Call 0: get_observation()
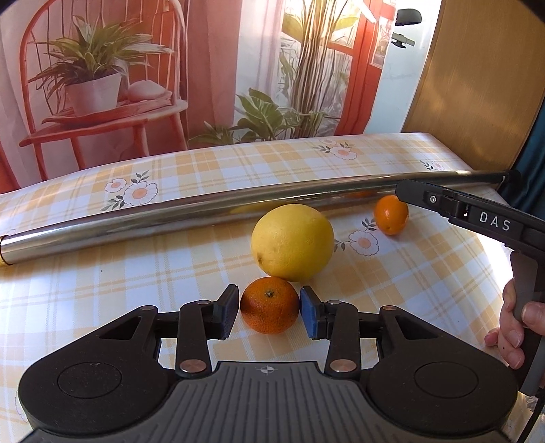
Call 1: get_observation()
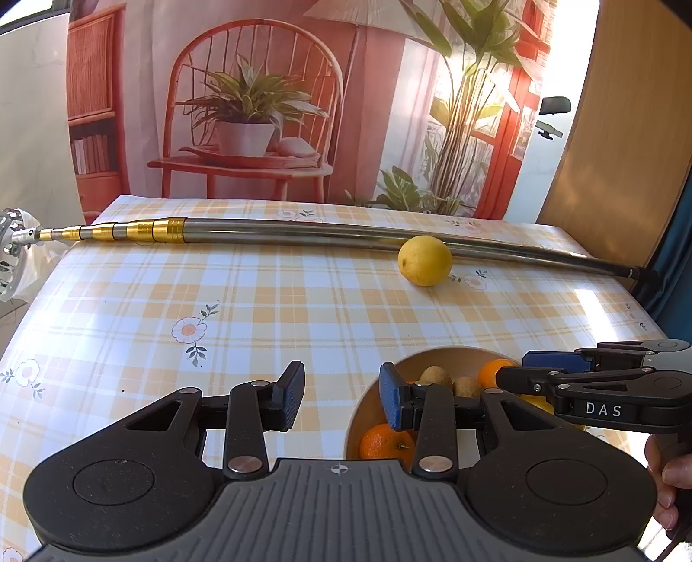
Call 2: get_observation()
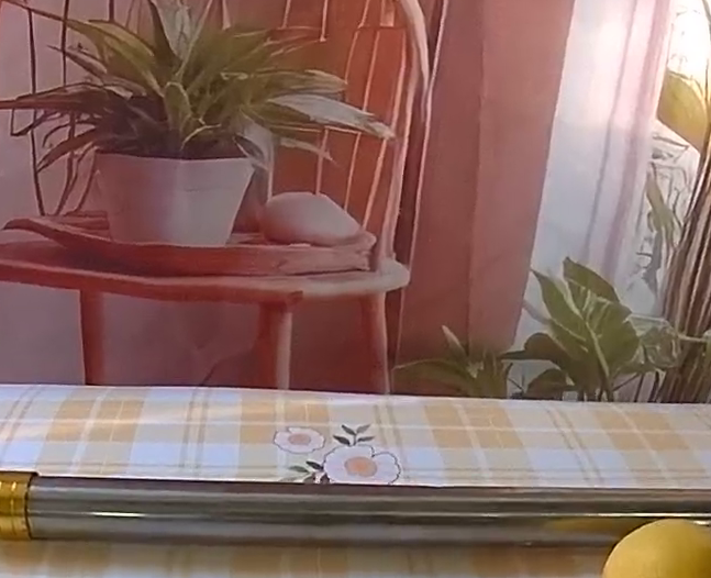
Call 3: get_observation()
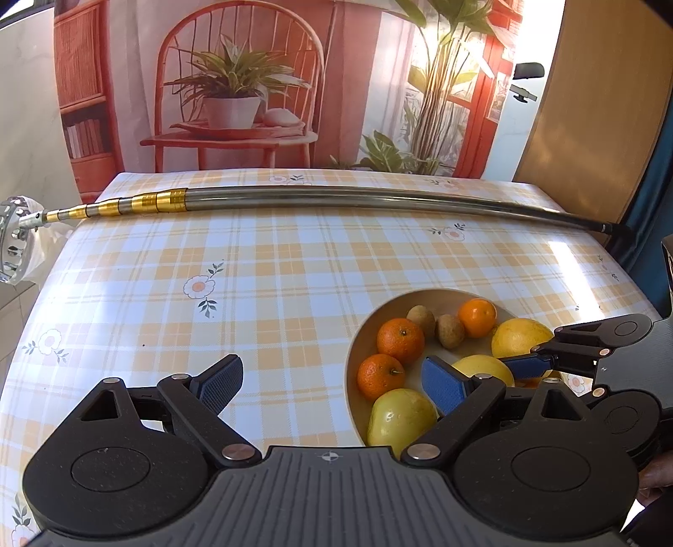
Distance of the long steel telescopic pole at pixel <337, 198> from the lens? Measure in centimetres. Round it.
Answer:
~40 cm
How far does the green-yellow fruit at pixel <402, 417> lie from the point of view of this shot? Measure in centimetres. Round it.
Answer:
~16 cm
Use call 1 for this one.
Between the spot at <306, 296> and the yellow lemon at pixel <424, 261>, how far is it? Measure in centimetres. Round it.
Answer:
~12 cm
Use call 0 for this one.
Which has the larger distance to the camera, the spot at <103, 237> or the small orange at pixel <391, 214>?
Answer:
the small orange at pixel <391, 214>
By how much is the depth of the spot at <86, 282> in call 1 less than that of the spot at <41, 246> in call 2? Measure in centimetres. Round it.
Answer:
49 cm
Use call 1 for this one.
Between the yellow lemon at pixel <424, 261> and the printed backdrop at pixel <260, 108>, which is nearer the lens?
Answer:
the yellow lemon
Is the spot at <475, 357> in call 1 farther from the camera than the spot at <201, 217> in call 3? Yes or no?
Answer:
no
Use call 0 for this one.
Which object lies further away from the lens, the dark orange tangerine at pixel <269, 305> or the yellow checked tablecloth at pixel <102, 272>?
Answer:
the yellow checked tablecloth
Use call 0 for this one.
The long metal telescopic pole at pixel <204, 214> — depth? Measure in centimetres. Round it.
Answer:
~20 cm
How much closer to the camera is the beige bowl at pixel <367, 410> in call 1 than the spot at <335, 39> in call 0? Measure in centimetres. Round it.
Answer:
27 cm
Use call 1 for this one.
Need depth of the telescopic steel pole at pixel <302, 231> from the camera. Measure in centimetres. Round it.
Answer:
~37 cm
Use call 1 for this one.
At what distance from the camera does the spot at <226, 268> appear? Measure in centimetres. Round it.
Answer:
~33 cm
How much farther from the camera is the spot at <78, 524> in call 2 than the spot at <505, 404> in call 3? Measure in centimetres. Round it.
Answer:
25 cm
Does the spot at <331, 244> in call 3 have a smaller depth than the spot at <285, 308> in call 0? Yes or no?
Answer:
no
